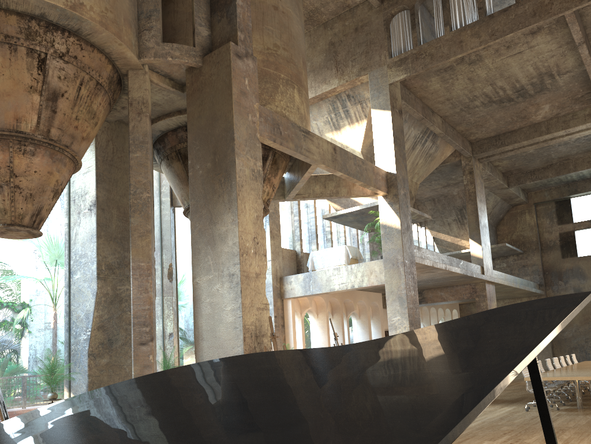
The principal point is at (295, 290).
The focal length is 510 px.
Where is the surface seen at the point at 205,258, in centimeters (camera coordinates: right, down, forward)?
(-143, -52, 805)

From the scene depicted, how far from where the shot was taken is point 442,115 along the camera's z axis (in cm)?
1747

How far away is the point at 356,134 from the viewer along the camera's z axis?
16024 millimetres

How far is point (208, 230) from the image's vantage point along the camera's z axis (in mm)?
8054

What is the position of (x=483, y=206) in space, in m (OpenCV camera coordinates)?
(7.54, -3.38, 20.30)

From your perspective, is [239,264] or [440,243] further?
[440,243]

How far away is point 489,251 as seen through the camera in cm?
2017

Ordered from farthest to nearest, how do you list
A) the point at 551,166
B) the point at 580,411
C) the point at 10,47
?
the point at 551,166
the point at 580,411
the point at 10,47

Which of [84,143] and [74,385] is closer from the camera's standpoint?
[84,143]

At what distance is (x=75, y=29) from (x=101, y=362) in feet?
18.8

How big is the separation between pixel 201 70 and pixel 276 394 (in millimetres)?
8609

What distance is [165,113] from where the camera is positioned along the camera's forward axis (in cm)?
1017

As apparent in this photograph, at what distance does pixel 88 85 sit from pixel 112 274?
3.49 meters

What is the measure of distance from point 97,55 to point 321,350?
827 cm

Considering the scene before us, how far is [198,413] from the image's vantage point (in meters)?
0.86

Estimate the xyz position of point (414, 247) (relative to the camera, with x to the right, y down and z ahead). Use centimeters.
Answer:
(346, -124, 1470)

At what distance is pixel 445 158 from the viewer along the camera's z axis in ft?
65.6

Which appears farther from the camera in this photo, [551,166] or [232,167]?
[551,166]

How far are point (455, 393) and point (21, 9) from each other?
8302 millimetres

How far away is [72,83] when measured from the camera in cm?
762

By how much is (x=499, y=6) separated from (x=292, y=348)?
570 inches

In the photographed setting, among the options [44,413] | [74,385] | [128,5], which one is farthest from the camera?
[74,385]

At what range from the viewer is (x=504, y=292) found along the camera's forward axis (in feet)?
78.0
